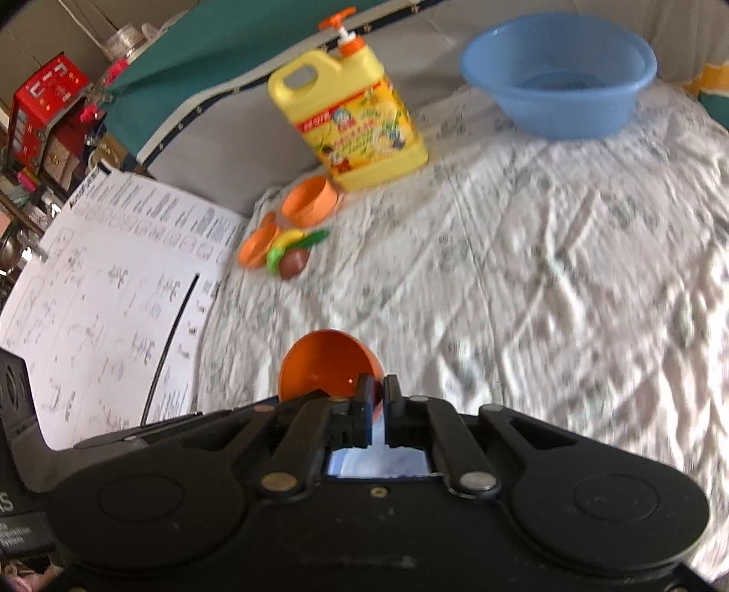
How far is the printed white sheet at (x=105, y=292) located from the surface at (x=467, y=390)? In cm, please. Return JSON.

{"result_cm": 66.7}

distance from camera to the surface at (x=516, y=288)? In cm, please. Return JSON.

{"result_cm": 29.7}

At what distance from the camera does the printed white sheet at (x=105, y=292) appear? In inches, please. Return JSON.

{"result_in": 20.1}

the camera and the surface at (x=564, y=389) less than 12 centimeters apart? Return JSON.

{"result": false}

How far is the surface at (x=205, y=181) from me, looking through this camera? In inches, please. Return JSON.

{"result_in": 27.5}

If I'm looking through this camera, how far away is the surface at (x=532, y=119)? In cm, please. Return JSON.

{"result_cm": 34.2}

